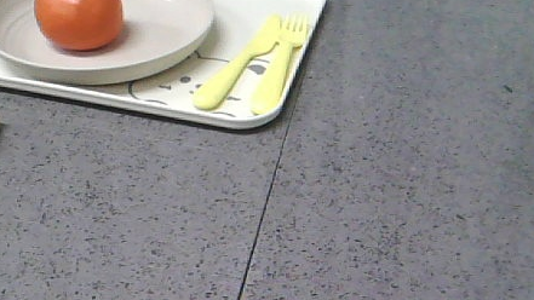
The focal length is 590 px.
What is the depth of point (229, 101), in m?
0.470
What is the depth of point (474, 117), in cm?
46.8
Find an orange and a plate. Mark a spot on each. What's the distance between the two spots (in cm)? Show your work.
Orange: at (79, 6), depth ≈ 47.9 cm
Plate: at (167, 11), depth ≈ 58.6 cm
Offset across the image ≈ 6.5 cm
Depth offset = 58.6 - 47.9 = 10.7 cm
Distance = √(offset across the image² + depth offset²) = √(6.5² + 10.7²) = 12.5 cm
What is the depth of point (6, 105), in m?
0.467
